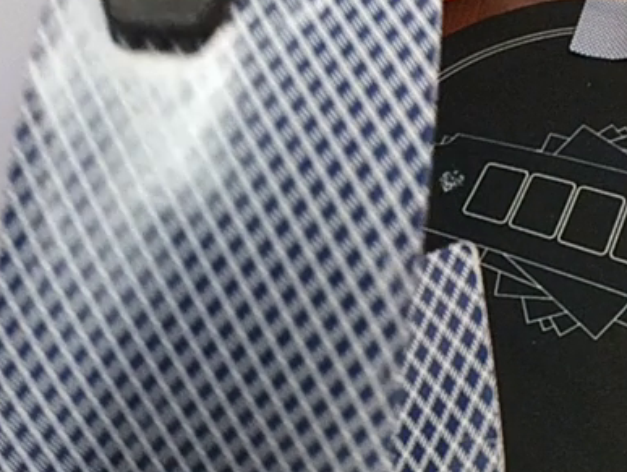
Camera-to-surface at x=242, y=385 range? (in centimeters) Leave out the unit.
=> 6.8
farther from camera: the surface at x=538, y=163 or the surface at x=376, y=461?
=> surface at x=538, y=163
Quick check: how far is the surface at x=242, y=385 from the surface at x=423, y=101? (in centimeters) Leave out the unit.
=> 4.5
If you measured straight from the surface at x=276, y=115 to the surface at x=331, y=390 with a ruler, what would you get? (in centimeters) Leave out the unit.
=> 3.6
